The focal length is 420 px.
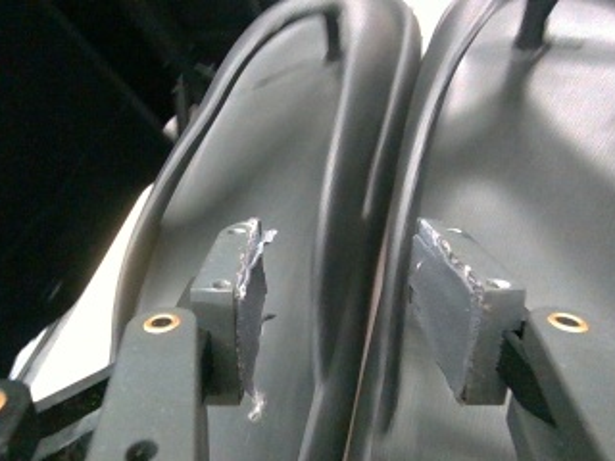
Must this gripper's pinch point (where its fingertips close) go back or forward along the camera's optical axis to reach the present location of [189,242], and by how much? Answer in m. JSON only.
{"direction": "forward", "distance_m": 0.097}

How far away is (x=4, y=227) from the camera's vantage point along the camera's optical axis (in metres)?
1.096

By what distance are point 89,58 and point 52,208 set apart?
0.465 m

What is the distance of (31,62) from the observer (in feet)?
3.674

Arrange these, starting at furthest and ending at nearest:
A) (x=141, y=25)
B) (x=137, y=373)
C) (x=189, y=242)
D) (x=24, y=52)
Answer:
(x=141, y=25)
(x=24, y=52)
(x=189, y=242)
(x=137, y=373)

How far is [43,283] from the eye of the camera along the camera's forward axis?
3.938 ft

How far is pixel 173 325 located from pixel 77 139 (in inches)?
54.69

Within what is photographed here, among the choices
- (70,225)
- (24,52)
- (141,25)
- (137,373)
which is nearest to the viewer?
(137,373)

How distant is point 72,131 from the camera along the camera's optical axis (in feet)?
4.047

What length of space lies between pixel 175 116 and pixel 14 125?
0.644 m

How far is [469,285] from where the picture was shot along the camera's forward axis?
0.075 meters

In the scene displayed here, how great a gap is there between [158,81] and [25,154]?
61.1 centimetres

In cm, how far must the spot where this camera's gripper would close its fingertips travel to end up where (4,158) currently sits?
127.2

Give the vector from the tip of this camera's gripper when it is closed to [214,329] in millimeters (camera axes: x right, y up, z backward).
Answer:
(-25, -11, 38)

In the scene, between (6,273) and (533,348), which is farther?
(6,273)

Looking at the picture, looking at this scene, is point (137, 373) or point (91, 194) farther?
point (91, 194)

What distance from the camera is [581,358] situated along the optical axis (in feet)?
0.202

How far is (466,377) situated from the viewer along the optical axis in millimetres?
77

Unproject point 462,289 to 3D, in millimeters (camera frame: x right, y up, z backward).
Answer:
(29, -11, -78)

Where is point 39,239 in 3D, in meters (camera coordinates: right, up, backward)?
(-0.764, -0.025, -1.178)

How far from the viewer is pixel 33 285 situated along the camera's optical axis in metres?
1.176

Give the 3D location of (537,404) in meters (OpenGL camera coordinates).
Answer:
(0.036, -0.027, -0.066)

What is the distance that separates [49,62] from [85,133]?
8.34 inches

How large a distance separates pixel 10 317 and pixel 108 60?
2.830 ft

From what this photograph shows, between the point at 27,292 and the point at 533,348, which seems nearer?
the point at 533,348

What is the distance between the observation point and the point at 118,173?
1383 mm

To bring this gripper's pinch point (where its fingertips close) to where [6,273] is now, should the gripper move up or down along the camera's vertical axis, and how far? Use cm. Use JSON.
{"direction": "down", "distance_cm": 11.0}
